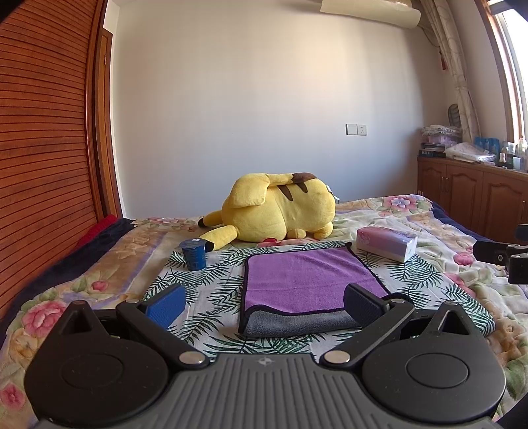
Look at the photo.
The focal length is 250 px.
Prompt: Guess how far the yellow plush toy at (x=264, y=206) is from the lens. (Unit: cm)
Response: around 75.8 cm

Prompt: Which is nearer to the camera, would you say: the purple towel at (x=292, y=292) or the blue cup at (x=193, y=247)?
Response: the purple towel

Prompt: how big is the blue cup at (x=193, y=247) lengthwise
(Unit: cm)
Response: around 7.8 cm

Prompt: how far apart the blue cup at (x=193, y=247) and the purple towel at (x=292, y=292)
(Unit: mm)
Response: around 254 mm

